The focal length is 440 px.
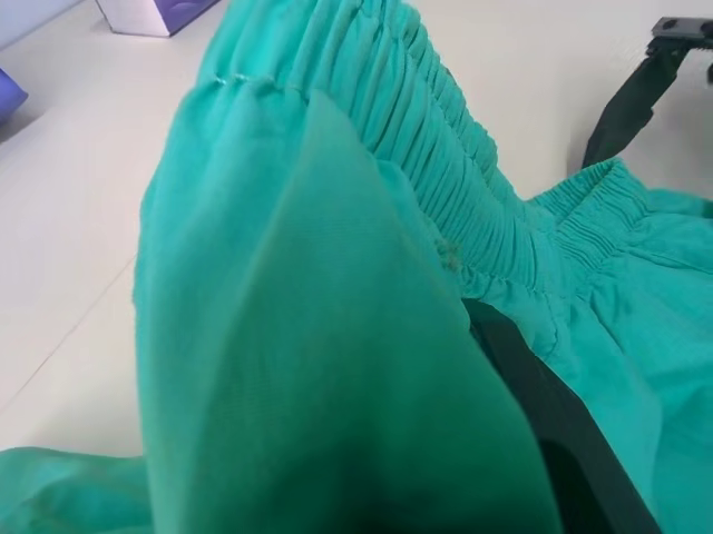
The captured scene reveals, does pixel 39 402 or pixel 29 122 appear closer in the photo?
pixel 39 402

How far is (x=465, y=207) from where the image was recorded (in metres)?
0.104

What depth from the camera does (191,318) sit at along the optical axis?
70 mm

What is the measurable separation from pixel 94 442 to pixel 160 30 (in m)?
0.438

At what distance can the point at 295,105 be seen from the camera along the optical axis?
0.069m

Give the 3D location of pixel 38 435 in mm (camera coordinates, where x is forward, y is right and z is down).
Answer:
(200, -146, 77)

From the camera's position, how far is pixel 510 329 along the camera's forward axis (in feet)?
0.255

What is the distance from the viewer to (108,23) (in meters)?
0.501

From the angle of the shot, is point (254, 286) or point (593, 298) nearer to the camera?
point (254, 286)

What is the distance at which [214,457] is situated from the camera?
0.211ft

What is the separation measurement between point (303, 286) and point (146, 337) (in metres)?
0.026

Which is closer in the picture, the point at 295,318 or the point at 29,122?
the point at 295,318

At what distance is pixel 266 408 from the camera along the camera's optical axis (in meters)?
0.068

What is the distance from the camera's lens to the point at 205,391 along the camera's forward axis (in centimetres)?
6.6

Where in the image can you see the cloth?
(334, 333)

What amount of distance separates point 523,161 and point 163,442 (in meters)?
0.255

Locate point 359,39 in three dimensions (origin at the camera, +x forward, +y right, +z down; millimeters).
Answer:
(71, 1, -37)

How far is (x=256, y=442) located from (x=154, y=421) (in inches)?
0.63
